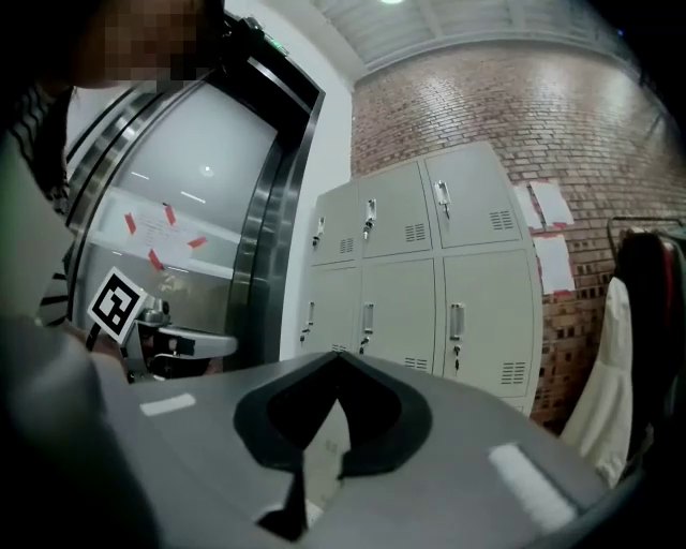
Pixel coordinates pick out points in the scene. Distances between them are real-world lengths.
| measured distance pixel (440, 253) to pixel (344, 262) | 0.370 m |
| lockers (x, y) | (429, 278) |
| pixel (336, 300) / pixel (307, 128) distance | 1.170 m |
